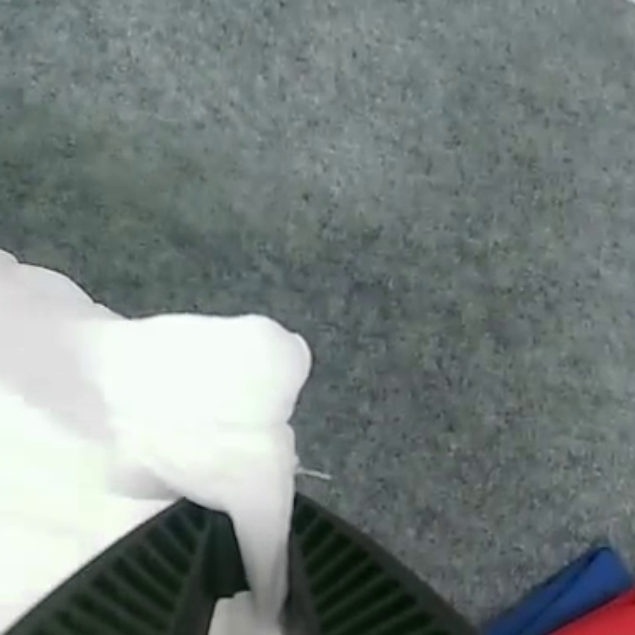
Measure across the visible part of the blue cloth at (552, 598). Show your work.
Actual span ≈ 1.8 cm
Edges: (543, 583), (567, 622)
Span in pixels = √((567 − 543)² + (622 − 583)²) = 46 px
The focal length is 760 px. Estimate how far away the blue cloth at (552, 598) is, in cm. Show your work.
Depth = focal length × actual span / span in pixels = 760 × 1.8 / 46 = 29.7 cm
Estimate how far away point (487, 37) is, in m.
0.33
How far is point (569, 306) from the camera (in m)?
0.34
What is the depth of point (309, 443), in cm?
29.5
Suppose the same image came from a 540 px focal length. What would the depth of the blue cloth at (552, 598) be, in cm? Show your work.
Depth = focal length × actual span / span in pixels = 540 × 1.8 / 46 = 21.1 cm
